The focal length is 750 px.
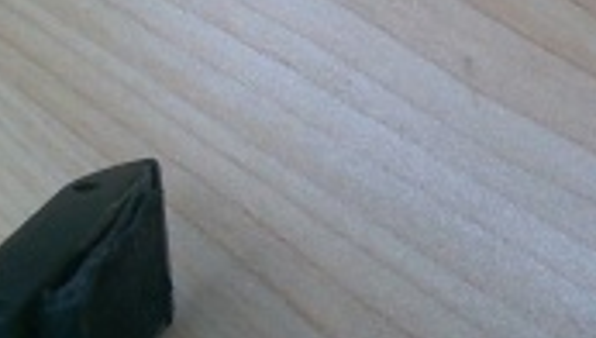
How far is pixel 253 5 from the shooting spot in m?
0.130

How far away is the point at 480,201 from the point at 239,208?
0.036 m

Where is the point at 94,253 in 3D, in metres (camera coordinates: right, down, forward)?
(-0.018, 0.008, 0.071)

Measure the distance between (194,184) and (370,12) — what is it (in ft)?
0.138

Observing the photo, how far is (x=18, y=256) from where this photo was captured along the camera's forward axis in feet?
0.225

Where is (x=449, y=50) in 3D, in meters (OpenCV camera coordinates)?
(0.025, -0.020, 0.122)

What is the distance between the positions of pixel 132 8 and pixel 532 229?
7.7cm

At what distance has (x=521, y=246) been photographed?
10.5 centimetres

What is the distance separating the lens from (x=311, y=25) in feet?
0.417

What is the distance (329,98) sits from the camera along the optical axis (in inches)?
4.73

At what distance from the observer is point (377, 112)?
0.387ft

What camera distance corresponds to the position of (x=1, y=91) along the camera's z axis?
0.127m

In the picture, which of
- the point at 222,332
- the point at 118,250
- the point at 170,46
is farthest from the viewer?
the point at 170,46

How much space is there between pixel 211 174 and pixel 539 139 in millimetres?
50

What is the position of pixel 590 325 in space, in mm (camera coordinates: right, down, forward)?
(40, 21, 99)

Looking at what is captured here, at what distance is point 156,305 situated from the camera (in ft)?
0.317

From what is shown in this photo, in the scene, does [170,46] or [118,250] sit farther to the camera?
[170,46]

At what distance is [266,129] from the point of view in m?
0.118

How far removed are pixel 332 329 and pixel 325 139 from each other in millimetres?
30

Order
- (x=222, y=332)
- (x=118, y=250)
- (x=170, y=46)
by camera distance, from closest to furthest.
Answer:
(x=118, y=250) → (x=222, y=332) → (x=170, y=46)

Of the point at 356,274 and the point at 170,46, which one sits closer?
the point at 356,274

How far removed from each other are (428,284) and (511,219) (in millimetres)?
16
